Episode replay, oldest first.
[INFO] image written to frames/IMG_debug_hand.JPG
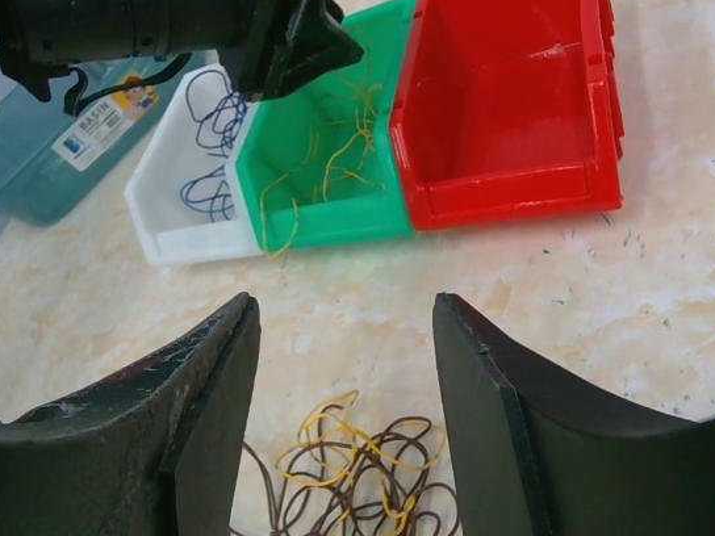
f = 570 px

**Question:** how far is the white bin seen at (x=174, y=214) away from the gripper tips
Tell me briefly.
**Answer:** About 37.1 cm.

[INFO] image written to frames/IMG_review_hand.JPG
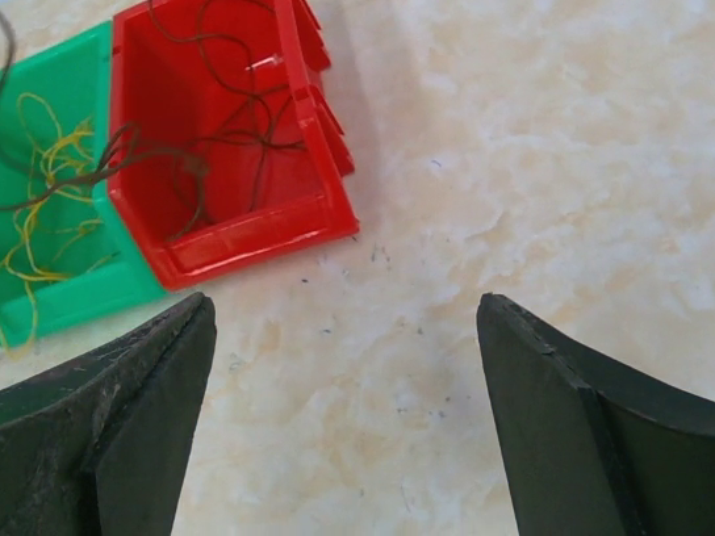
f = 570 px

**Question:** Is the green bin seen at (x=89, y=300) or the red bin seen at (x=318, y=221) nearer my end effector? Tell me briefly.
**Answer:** closer: the red bin

